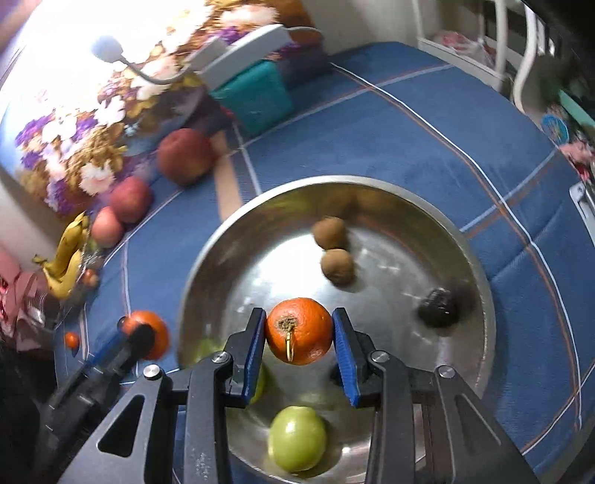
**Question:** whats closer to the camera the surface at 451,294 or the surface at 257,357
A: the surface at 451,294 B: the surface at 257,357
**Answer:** B

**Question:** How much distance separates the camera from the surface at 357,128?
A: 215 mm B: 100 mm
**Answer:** A

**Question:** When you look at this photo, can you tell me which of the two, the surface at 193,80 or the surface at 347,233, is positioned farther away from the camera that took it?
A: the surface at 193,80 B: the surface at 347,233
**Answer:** A

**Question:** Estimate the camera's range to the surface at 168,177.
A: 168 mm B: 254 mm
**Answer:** B

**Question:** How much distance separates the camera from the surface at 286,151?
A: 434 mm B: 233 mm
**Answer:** B

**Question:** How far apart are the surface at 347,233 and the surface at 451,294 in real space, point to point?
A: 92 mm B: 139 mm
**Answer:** A

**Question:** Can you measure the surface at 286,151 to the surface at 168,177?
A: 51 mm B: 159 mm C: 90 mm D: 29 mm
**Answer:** B

